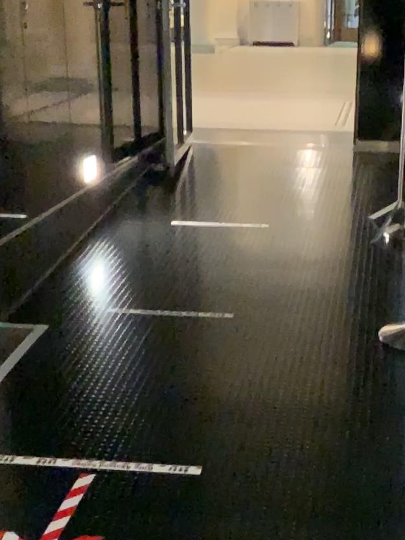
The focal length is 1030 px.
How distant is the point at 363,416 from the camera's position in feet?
12.1

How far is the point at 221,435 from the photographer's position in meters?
3.62

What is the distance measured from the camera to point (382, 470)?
332cm

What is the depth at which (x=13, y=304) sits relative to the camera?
5080 millimetres

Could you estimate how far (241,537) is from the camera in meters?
2.96

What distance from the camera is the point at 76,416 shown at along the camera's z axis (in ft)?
12.7
